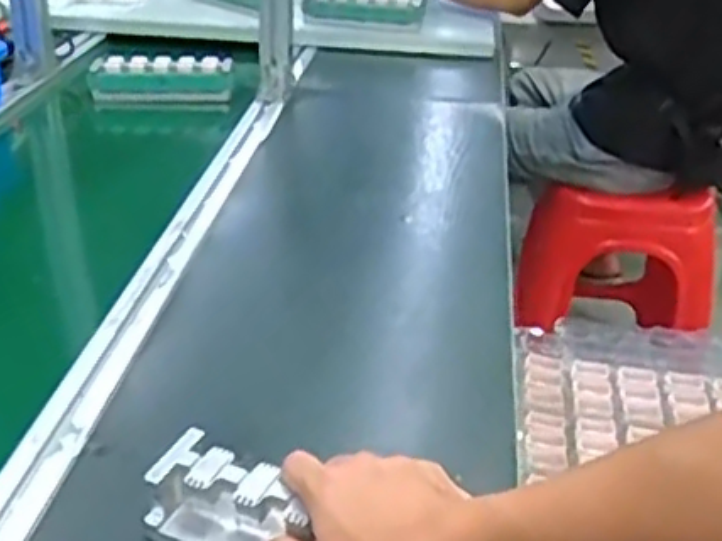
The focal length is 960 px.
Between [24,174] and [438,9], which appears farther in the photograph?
[438,9]

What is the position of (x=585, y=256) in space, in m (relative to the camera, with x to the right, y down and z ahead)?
(0.431, -0.028, 1.839)

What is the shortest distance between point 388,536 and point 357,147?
125.5cm

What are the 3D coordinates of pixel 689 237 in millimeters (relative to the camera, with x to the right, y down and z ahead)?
(601, -60, 1758)

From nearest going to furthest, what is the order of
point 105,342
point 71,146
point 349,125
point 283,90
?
point 105,342
point 283,90
point 71,146
point 349,125

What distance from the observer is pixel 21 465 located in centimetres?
64.5

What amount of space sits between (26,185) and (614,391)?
0.938m

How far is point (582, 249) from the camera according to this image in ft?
6.051

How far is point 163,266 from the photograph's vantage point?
2.904 ft

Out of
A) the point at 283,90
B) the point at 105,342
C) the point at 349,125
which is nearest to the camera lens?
the point at 105,342

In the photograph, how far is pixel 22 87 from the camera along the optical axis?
135.1 centimetres

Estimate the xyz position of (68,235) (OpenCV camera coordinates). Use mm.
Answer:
(-453, -54, 1489)

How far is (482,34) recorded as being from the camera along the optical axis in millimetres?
1607

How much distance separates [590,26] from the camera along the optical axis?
176.3cm

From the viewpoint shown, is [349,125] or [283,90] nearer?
[283,90]

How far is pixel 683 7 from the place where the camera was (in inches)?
62.03

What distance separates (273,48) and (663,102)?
725 mm

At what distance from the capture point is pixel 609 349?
36.71 inches

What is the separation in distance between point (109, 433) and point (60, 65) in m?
0.899

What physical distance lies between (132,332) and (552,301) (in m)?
1.311

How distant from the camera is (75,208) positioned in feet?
4.803

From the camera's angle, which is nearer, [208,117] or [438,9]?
[208,117]

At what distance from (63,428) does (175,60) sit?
806mm
